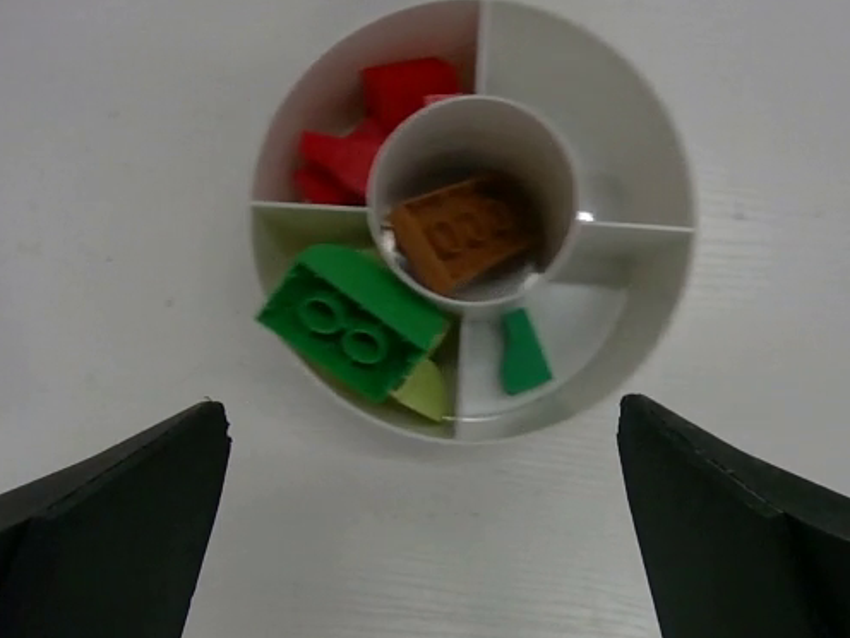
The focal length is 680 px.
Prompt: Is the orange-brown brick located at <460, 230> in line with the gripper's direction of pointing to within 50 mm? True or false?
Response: true

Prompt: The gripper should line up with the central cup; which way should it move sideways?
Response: right

